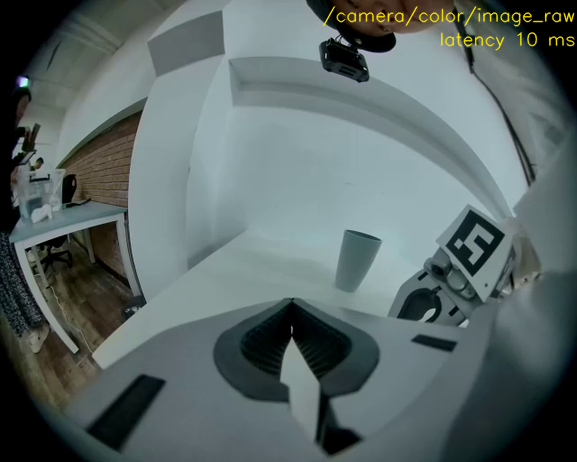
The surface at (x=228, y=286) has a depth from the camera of 21.8 centimetres.
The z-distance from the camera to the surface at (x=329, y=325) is 6.7 centimetres.
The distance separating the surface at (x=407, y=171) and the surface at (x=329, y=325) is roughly 78.4 centimetres.
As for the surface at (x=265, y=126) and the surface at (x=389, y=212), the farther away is the surface at (x=389, y=212).
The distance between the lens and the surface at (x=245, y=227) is 58.0 centimetres.
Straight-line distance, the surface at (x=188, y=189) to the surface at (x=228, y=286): 35.1 centimetres.
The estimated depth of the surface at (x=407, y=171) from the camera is 50.1 centimetres.
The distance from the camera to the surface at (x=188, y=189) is 36.8 centimetres.
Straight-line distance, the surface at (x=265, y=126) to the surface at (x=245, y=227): 43.8 centimetres.
